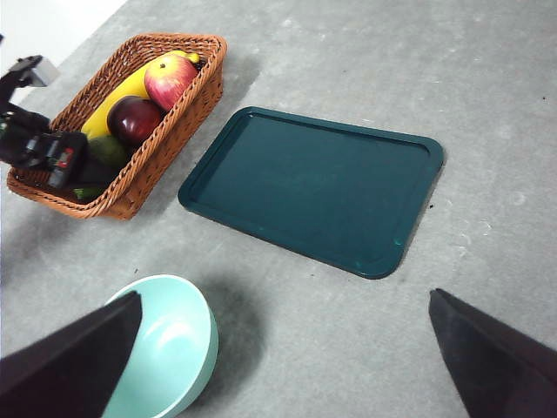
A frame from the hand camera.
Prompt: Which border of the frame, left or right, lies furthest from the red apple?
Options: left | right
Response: right

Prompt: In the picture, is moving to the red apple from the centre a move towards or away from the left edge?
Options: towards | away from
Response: towards

